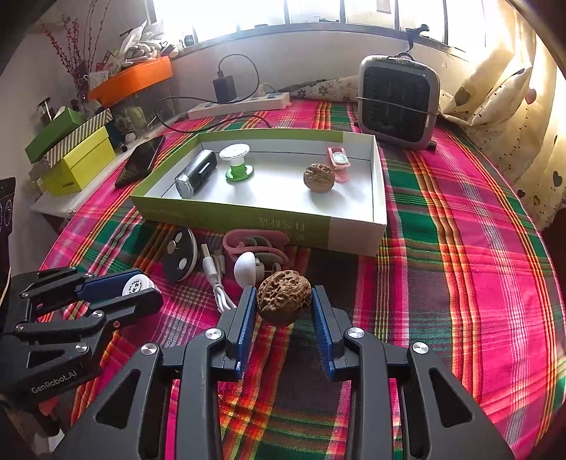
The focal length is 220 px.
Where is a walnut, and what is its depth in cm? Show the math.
Location: (283, 294)
Edge pixels: (262, 318), (302, 276)
Span in pixels = sqrt((302 - 262)^2 + (318 - 276)^2) = 58 px
Actual span: about 3.0 cm
Distance = focal length * actual span / span in pixels = 220 * 3.0 / 58 = 11.4 cm
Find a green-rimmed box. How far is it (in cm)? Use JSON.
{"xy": [346, 219], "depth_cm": 13.3}
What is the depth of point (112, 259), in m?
0.184
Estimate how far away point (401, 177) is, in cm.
21.9
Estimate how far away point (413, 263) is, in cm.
14.6
